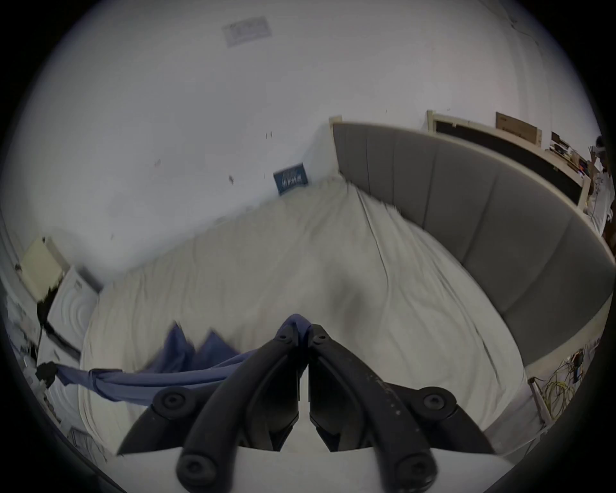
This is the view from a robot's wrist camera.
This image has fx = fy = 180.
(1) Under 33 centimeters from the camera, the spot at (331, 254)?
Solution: no
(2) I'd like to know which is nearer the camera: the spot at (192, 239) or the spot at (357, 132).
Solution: the spot at (357, 132)
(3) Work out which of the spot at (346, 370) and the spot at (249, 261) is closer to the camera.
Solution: the spot at (346, 370)
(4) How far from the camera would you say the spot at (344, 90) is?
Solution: 74.0 centimeters
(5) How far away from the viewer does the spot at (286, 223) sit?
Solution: 70.7 centimeters
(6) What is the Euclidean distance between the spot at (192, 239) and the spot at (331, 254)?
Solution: 75.9 centimeters
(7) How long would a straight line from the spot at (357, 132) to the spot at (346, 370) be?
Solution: 74.1 centimeters
